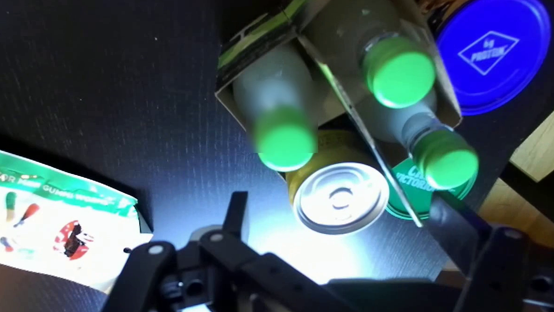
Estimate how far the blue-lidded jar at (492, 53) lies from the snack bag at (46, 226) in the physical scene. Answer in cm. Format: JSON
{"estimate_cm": 41.3}
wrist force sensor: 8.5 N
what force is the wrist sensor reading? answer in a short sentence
the wrist force sensor reads 8.5 N.
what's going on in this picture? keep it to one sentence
a black gripper is above a dark table holding a cardboard carrier of green-capped bottles, a can, containers with blue and green lids, and a green and white bag.
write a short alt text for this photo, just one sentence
robot gripper over a dark table with bottles, a can, round-lidded containers and a colorful bag.
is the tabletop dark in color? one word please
yes
